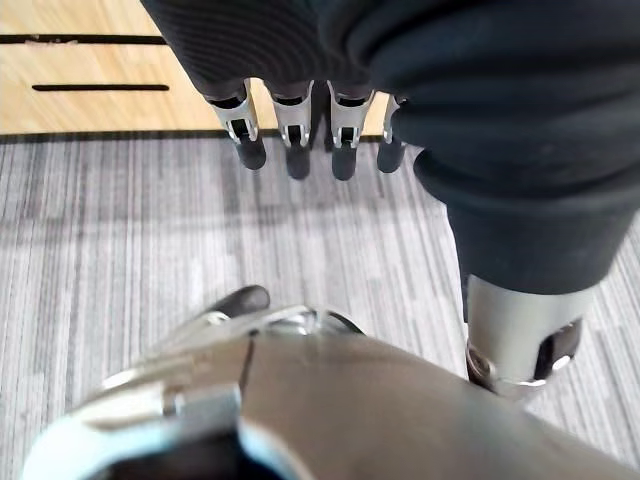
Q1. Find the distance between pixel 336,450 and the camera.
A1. 83 millimetres

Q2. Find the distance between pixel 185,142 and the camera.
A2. 621 millimetres

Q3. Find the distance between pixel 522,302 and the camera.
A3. 74 millimetres

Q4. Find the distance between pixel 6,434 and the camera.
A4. 454 millimetres

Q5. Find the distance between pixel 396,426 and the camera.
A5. 91 millimetres

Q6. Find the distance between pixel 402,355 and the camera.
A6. 134 millimetres

